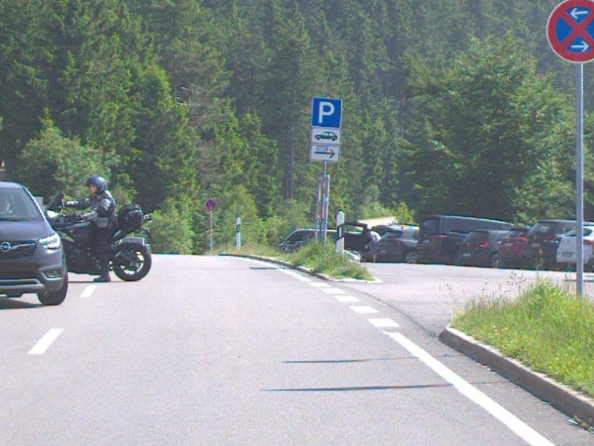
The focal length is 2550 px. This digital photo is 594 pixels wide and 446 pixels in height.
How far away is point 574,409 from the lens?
17.2m

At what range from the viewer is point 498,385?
19251mm

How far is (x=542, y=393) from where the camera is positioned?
18753 mm

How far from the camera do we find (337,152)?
50.6 metres

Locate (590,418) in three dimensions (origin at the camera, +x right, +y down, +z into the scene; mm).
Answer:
(1900, 1255, 16504)

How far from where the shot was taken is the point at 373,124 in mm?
50581

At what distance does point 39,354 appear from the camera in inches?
901

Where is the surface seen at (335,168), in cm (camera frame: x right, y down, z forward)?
(77, -107, 5051)

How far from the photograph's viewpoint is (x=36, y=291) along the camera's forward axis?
31.9m

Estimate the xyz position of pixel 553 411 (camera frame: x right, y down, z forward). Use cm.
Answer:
(173, 126, 1722)

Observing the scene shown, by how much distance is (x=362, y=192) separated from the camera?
4493 cm

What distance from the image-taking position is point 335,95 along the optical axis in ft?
165

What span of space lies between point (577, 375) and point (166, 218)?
22.9 meters
